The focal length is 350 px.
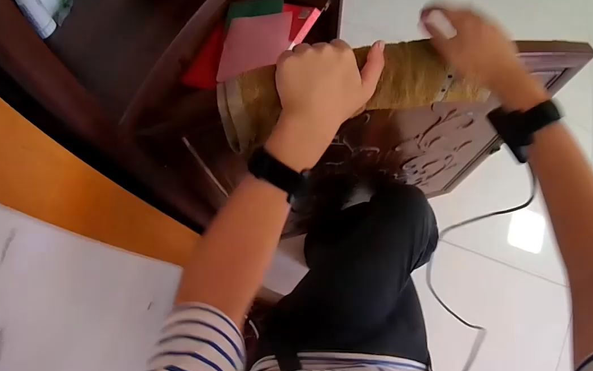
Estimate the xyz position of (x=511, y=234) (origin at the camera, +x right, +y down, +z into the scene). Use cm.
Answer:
(63.8, 14.2, 88.8)

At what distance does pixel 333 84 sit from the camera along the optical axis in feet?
1.038

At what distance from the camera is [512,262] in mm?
902

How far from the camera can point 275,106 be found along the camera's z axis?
14.07 inches

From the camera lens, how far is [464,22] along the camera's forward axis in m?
0.308

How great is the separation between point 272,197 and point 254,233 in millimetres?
37

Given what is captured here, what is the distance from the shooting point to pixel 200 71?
75.0 cm

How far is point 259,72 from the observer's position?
0.346 meters

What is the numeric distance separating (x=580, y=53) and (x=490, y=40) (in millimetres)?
248

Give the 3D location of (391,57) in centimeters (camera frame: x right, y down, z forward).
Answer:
(9.5, -13.8, 34.3)

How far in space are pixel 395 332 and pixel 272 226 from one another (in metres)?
0.300

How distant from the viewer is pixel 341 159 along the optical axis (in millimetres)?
568

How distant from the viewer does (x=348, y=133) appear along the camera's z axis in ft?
1.628

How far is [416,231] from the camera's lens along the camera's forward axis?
0.538 metres

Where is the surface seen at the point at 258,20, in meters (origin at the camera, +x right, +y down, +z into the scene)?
(-0.116, -0.419, 0.823)
